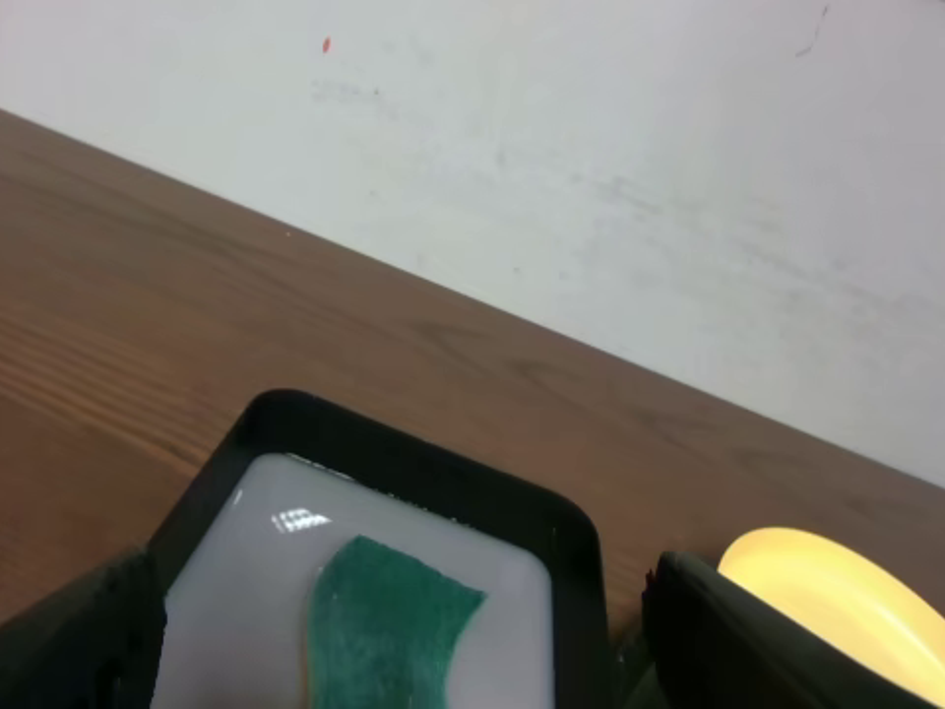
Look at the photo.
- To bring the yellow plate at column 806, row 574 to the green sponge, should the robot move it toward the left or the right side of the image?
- Left
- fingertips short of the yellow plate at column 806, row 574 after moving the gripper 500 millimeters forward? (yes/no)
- No
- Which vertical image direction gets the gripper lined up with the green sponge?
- Down
